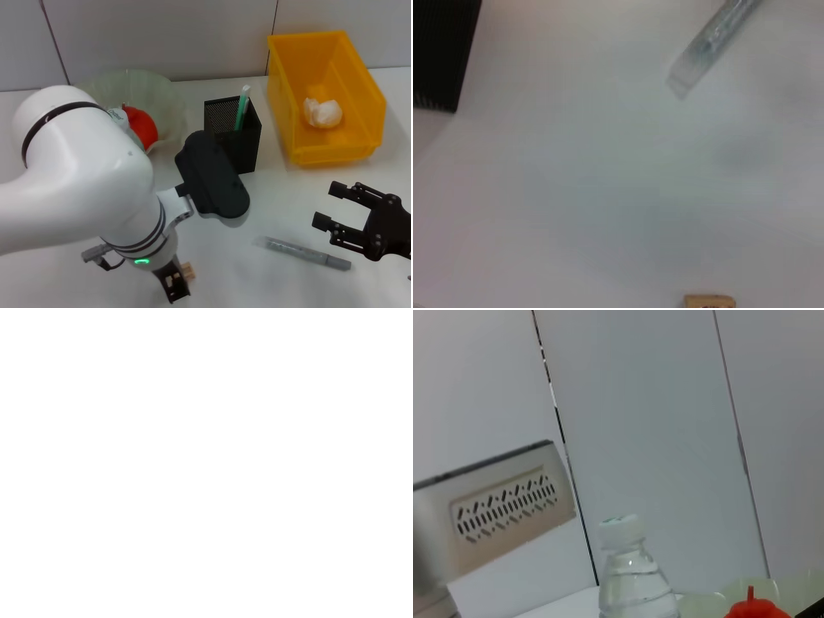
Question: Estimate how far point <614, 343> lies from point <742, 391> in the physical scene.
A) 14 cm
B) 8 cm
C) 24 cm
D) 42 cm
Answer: C

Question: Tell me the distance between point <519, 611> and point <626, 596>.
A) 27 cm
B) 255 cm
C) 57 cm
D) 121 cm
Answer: C

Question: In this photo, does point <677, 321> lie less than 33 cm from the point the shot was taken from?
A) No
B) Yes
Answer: A

